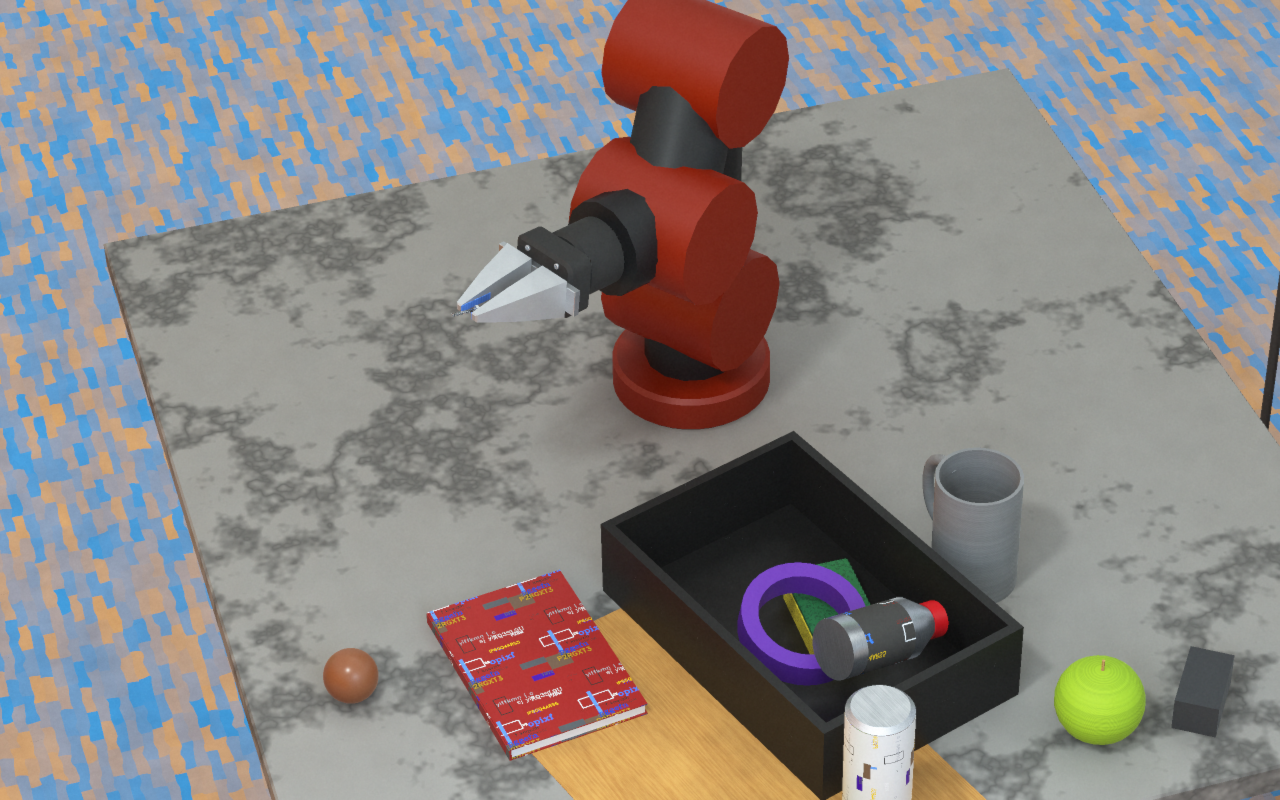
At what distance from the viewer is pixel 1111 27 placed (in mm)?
4782

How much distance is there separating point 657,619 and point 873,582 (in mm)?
194

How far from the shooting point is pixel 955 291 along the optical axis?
3.058m

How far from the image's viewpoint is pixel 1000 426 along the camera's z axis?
114.45 inches

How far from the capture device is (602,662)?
2.668m

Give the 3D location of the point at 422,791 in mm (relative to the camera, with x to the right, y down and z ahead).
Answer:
(-171, 307, 2577)

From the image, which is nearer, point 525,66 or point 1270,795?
point 1270,795

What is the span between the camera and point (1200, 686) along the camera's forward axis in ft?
8.556

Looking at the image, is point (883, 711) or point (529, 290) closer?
point (883, 711)

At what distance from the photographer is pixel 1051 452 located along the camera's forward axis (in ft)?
9.444

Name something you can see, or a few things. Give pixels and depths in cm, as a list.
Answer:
- mug (977, 515): 266.4 cm
- block (1202, 691): 260.4 cm

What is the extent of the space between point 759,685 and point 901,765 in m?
0.160

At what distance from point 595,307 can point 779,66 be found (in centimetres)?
38.8

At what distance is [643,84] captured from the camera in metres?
2.726

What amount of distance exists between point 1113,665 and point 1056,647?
11.4 centimetres

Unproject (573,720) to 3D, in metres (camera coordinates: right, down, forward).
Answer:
(-0.053, 0.256, 2.618)

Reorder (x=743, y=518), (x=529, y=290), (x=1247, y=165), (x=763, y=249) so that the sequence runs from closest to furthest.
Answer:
(x=529, y=290) < (x=743, y=518) < (x=763, y=249) < (x=1247, y=165)

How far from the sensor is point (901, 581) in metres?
2.718
